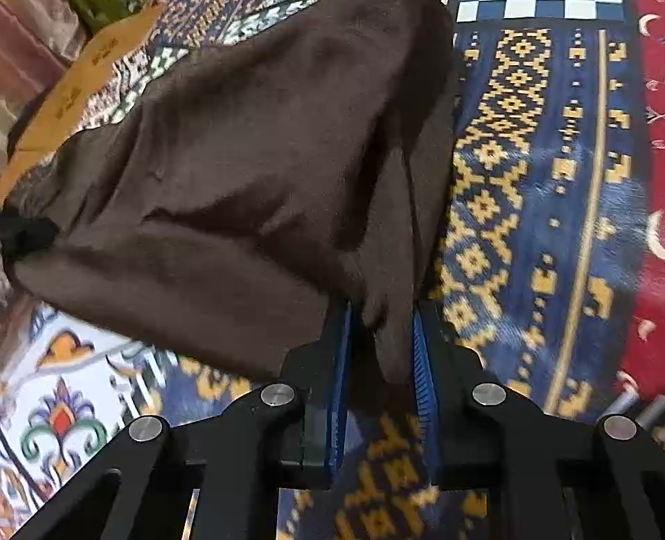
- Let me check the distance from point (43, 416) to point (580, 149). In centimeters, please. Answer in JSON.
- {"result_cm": 24.3}
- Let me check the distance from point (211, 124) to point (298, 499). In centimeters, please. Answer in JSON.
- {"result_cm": 15.5}
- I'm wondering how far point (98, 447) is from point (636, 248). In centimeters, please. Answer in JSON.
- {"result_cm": 20.4}
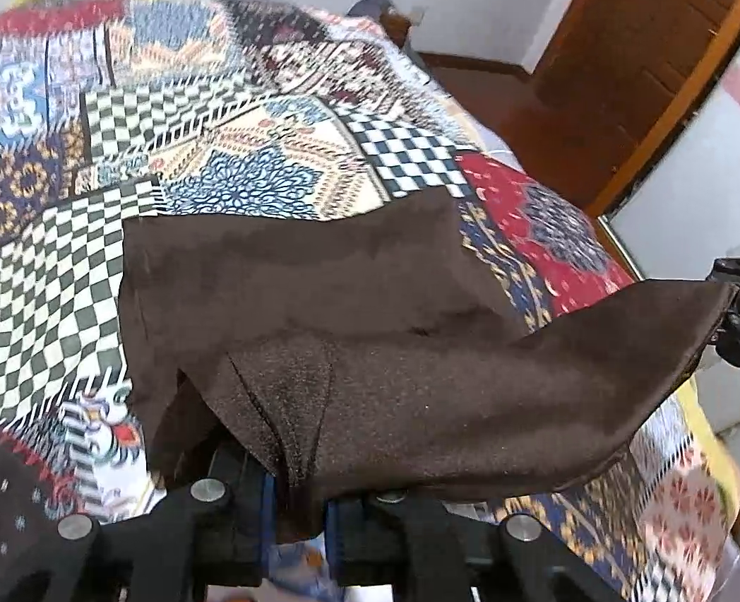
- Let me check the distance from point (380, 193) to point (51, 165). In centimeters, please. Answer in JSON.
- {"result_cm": 32.9}
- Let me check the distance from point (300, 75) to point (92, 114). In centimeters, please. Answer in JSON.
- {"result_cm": 27.2}
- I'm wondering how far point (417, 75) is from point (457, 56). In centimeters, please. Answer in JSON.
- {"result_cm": 154.5}
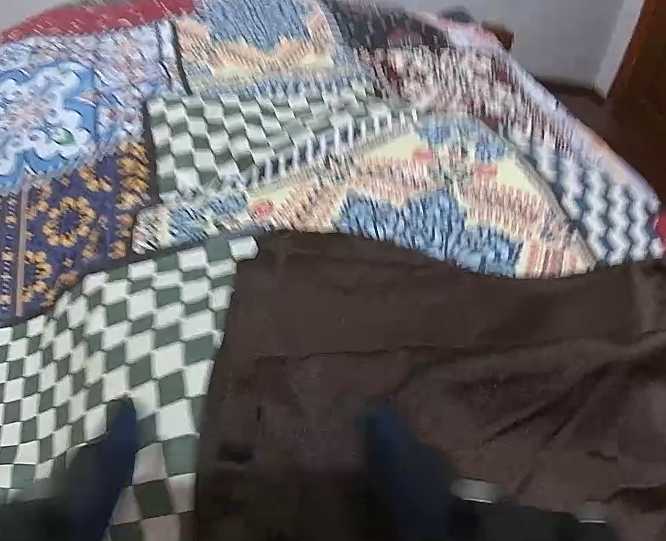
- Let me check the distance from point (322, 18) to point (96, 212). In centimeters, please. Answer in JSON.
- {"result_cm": 33.9}
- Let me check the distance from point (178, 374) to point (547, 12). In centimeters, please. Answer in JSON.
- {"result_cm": 199.2}
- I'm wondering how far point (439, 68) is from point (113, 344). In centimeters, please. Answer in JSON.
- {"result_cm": 43.0}
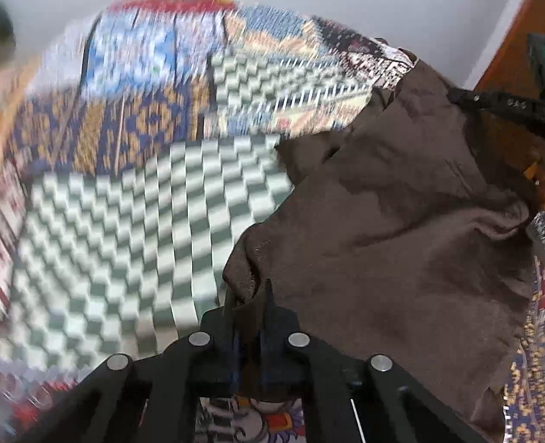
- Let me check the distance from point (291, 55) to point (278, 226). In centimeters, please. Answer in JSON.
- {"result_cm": 33.8}
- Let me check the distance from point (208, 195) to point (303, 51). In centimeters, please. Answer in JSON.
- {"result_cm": 33.8}
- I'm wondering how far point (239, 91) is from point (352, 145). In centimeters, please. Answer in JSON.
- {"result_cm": 15.9}
